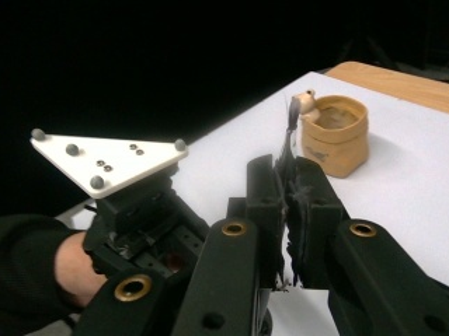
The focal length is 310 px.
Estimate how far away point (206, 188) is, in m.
0.43
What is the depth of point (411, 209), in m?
0.32
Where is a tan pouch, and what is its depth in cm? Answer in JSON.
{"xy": [336, 137], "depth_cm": 33.8}
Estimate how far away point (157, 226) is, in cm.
20.8
